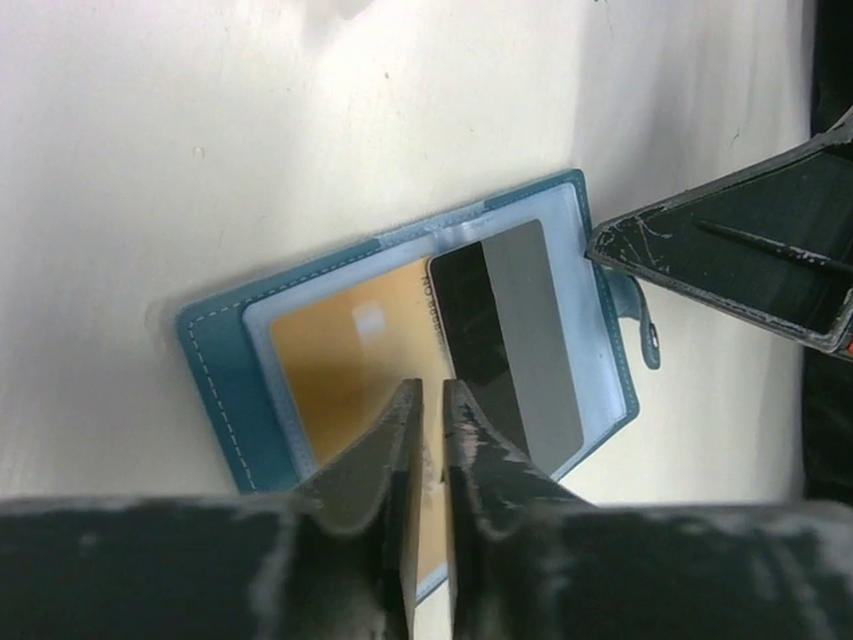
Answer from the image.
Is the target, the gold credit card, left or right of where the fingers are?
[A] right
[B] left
B
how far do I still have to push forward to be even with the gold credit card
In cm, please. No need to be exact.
1 centimeter
